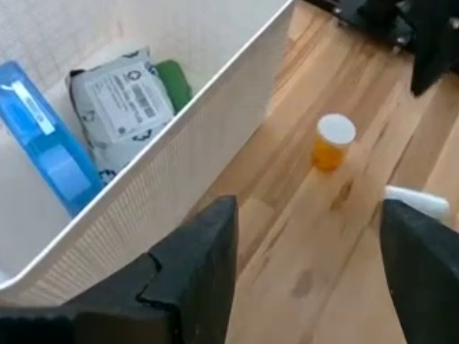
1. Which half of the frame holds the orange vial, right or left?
right
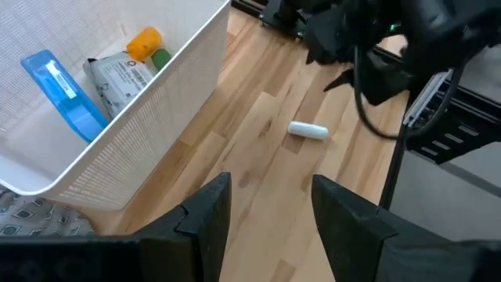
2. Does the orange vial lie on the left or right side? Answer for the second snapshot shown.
left
